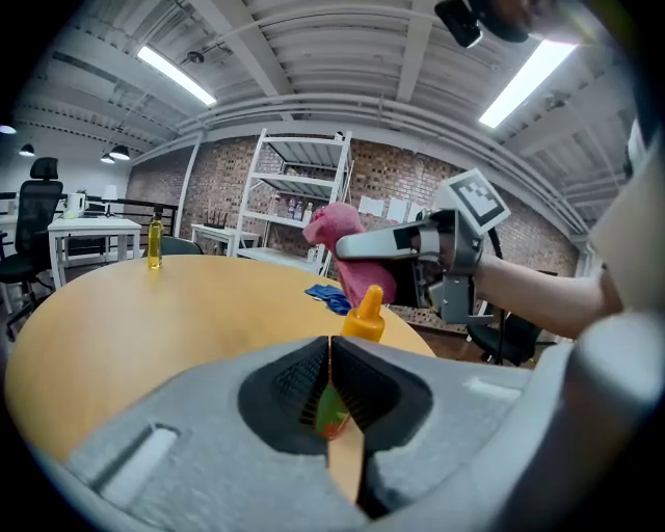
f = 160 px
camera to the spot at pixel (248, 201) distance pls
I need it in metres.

2.12

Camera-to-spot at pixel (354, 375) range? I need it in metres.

0.08

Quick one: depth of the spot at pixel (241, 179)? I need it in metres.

2.10

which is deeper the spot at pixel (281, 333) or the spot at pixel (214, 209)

spot at pixel (214, 209)

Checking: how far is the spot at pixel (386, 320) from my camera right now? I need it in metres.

0.46

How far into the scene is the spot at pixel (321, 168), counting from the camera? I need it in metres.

1.92

